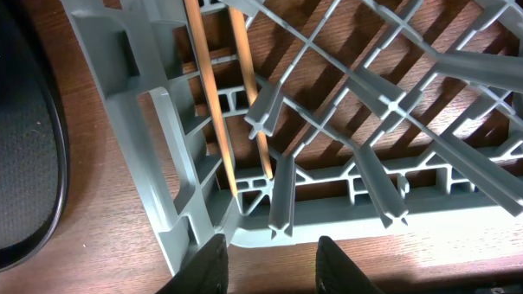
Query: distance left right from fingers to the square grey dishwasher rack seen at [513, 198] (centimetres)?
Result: right by 10.6 centimetres
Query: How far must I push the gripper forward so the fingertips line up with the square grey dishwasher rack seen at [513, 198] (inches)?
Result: 1.1 inches
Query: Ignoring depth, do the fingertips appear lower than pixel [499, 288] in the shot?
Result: no
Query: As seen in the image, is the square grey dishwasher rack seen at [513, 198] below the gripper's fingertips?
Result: no
